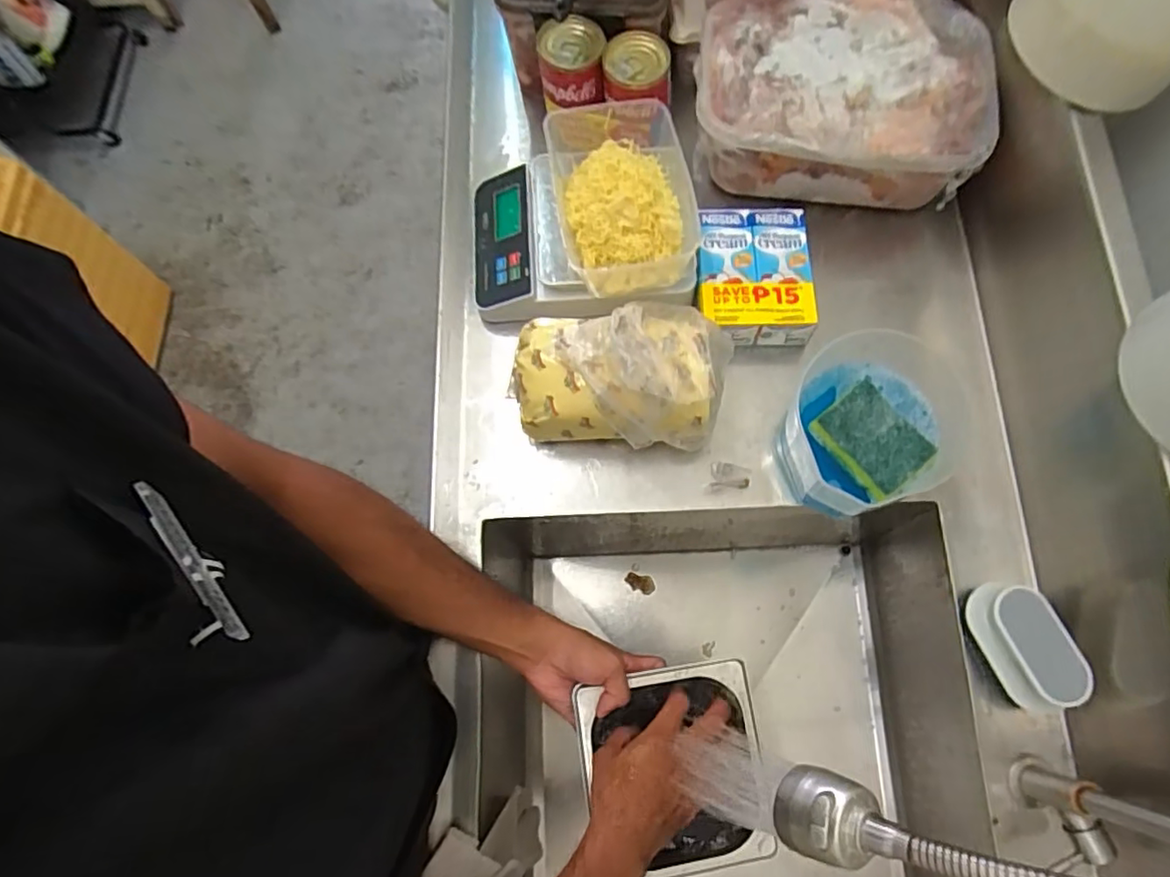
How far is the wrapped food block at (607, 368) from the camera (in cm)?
54.4
